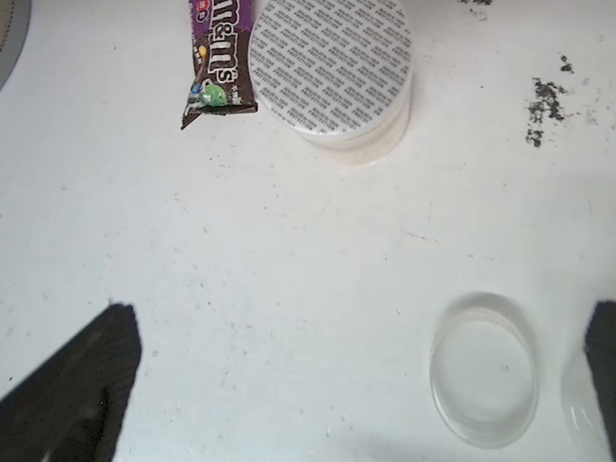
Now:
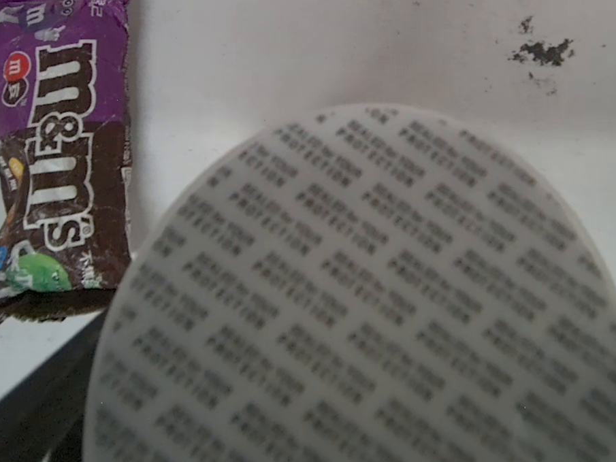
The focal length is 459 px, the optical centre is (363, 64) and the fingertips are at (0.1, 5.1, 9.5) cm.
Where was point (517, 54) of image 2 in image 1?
out of view
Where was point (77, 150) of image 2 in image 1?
[230, 40]
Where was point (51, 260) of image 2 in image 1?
[219, 87]
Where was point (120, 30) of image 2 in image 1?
out of view
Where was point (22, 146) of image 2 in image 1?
[206, 37]
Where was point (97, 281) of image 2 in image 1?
[239, 99]
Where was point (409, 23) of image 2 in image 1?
out of view
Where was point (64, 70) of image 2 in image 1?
[225, 4]
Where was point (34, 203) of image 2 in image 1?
[212, 61]
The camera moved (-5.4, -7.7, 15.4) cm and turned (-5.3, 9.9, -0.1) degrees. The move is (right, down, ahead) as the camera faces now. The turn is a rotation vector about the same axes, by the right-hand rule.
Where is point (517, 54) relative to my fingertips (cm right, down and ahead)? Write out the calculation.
In image 1: out of view, so can't triangulate
Depth by eye ≈ 20.9 cm
Right of the camera = (x − centre x) × depth / focal length = (517 − 363) × 20.9 / 459 = 7.0 cm
Down from the camera = (y − centre y) × depth / focal length = (54 − 64) × 20.9 / 459 = -0.5 cm
From the fingertips = (right, down, depth) − fingertips = (7.0, -0.5, 20.9) − (0.1, 5.1, 9.5) = (6.9, -5.6, 11.4) cm
Is that point where the fingertips would close? no
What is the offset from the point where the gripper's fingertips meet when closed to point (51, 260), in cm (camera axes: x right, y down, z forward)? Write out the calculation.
In image 1: (219, 87)
Lens distortion: small
With the camera's turn undone = (219, 87) rotated by (5.3, -9.9, 0.1) degrees = (126, 44)
Shift in y = 44 − 260 = -216 px
Pixels from centre = 44 − 64 = -20 px
Depth = (focal length × move down − pixels from centre × move ahead) / shift = (459 × (-7.7) − (-20) × 15.4) / (-216) = (-3534.3 − (-308)) / (-216) = -3226.3 / (-216) = 14.9 cm
Right of the camera ≈ -10.2 cm
Down from the camera ≈ 5.9 cm
From the fingertips = (right, down, depth) − fingertips = (-10.2, 5.9, 14.9) − (0.1, 5.1, 9.5) = (-10.3, 0.8, 5.4) cm
Is that point where the fingertips would close? no
